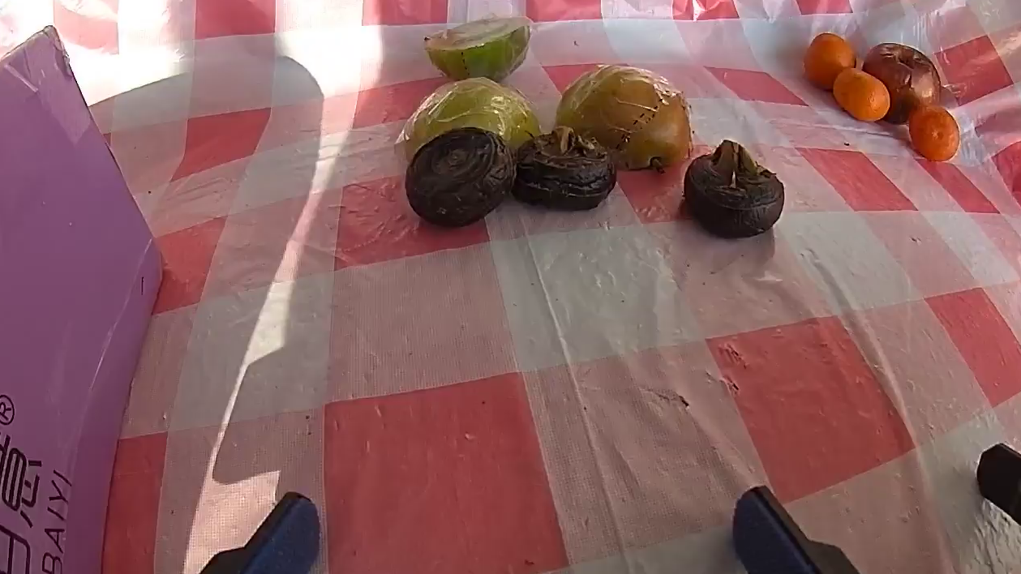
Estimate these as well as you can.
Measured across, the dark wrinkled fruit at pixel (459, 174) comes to 4.0 centimetres.
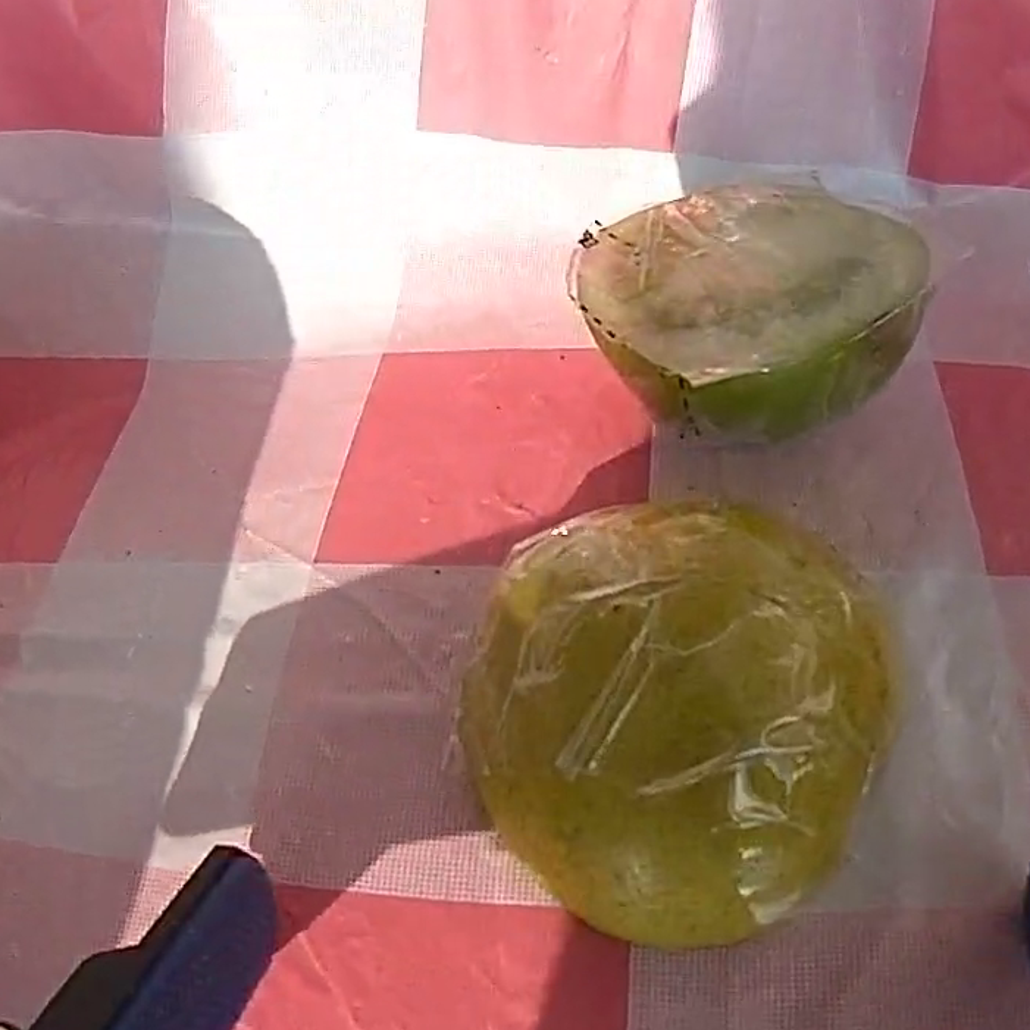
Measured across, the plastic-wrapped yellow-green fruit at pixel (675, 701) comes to 5.2 centimetres.
